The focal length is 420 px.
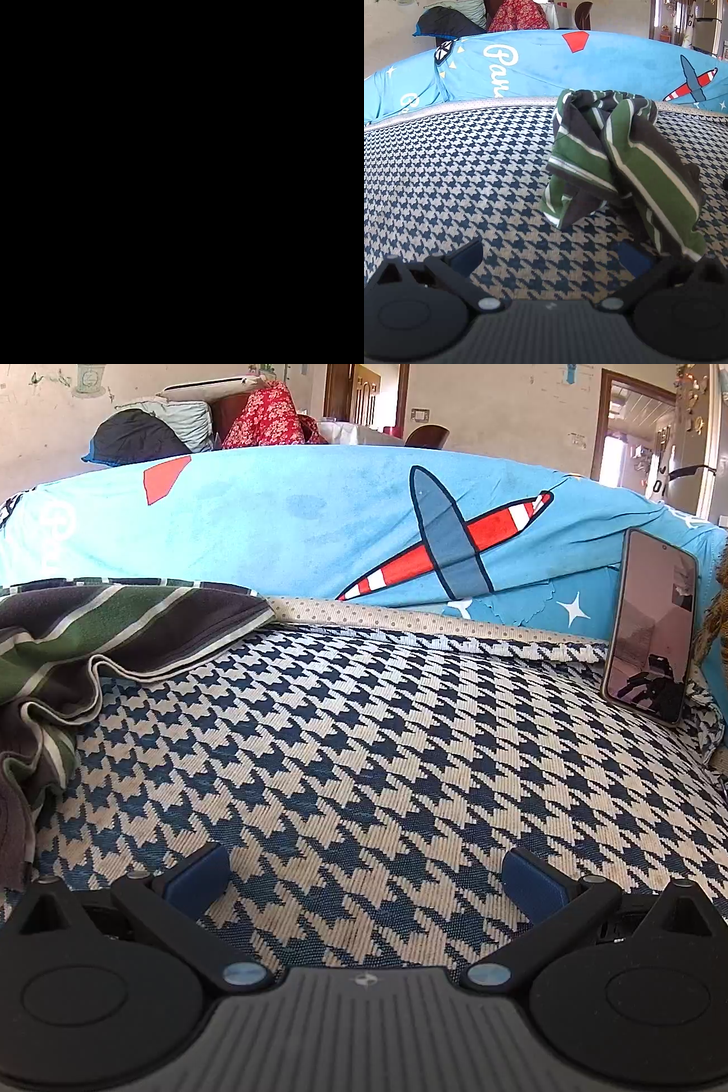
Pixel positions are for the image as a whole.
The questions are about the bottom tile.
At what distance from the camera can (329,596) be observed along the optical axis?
0.355 m

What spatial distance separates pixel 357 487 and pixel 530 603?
18.1 cm

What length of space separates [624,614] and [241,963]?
343 mm

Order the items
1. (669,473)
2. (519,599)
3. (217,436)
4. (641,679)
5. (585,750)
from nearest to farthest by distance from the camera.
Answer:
(585,750) → (641,679) → (519,599) → (217,436) → (669,473)

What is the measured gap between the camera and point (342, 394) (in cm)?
319.5

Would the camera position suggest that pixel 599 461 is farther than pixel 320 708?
Yes

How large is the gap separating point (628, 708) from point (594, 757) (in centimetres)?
10.5

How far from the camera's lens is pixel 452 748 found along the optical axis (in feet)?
0.679

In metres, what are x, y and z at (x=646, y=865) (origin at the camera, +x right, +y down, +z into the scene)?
(0.123, 0.058, 0.144)

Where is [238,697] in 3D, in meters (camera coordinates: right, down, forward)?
(-0.074, -0.019, 0.240)

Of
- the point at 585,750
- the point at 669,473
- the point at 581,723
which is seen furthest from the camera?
the point at 669,473

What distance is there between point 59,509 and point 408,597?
0.456 metres

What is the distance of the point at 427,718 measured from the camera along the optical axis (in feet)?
0.749

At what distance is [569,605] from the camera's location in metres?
0.320

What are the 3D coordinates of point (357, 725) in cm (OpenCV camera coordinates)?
(-0.3, -0.2, 22.0)

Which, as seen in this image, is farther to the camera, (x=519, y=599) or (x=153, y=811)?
(x=519, y=599)

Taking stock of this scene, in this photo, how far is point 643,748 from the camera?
0.724 feet

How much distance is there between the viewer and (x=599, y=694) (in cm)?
28.4

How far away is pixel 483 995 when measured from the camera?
50 millimetres

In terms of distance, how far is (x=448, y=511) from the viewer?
0.316 meters

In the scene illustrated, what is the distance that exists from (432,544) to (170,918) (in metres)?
0.336

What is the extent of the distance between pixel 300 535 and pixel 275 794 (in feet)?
0.862

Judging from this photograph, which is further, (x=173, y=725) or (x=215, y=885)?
(x=173, y=725)
